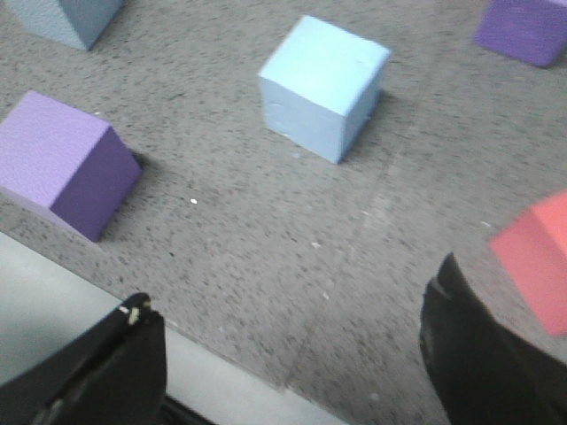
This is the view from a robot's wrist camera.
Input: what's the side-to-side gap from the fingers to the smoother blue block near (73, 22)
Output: 162 mm to the left
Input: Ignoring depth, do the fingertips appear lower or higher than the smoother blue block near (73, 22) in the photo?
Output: Lower
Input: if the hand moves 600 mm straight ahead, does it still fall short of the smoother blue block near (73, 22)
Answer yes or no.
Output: No
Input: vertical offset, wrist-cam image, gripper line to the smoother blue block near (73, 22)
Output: 81 mm up
